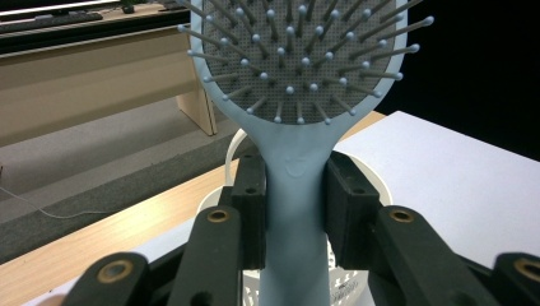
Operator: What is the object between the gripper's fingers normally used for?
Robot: It is used for brushing and detangling hair.
Operator: How far is the hairbrush @ column 299, row 128 from me, looking through this camera (cm)? A rough figure will do.
Robot: 9 cm.
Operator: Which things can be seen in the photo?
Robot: A hairbrush, black gripper fingers, a white container with holes, a wooden table, a white sheet-like surface and a grey floor.
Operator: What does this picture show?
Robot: A robot gripper holds a light blue hairbrush by its handle above a white container with holes in its side, on a wooden table.
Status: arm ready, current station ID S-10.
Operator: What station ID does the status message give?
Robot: S-10
Operator: what's the gap in depth from the point at column 15, row 111 to the point at column 57, row 165
Use cm. A rough figure will do.
Robot: 49 cm.
